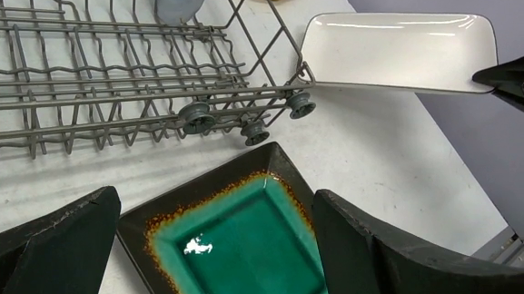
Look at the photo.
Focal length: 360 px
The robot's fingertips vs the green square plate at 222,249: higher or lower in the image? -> higher
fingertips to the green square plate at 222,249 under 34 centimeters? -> yes
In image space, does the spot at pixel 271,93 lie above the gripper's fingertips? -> yes
